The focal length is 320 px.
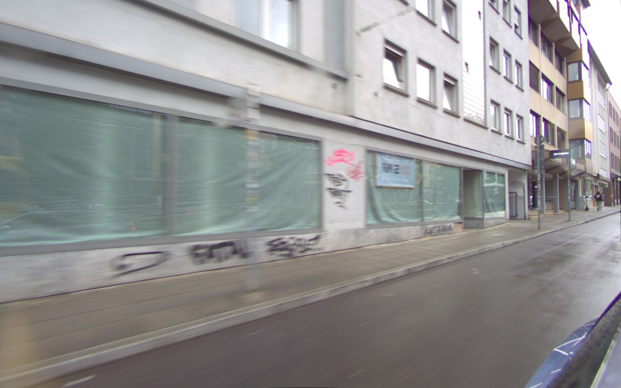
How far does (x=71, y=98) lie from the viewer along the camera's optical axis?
15.0ft

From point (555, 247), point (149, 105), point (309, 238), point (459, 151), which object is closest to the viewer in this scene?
point (149, 105)

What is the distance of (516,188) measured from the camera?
724 inches

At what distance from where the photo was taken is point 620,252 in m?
8.36

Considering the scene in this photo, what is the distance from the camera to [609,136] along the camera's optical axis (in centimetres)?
3895

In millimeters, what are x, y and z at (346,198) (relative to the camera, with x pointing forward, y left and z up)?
(8118, -1020, -195)

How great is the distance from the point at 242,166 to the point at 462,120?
9545 mm

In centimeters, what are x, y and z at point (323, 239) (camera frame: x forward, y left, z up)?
(752, -41, -111)

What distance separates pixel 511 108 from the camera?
52.6 feet

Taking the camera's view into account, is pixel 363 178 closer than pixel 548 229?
Yes

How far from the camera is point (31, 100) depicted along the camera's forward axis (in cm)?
429

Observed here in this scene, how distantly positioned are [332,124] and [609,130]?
158 ft

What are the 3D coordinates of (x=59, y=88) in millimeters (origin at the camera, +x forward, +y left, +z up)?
(4420, 3390, 1345)

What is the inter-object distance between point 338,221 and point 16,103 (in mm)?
6153

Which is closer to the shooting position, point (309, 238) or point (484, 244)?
point (309, 238)

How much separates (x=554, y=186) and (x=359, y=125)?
2527 cm

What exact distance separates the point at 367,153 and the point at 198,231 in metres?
4.93

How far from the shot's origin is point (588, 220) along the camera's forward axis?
17.3m

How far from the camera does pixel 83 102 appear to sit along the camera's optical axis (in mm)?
4672

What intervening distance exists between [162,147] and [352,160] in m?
4.63

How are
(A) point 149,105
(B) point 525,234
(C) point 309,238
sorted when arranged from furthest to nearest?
(B) point 525,234
(C) point 309,238
(A) point 149,105

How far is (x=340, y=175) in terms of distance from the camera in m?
7.93

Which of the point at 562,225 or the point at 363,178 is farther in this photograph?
the point at 562,225
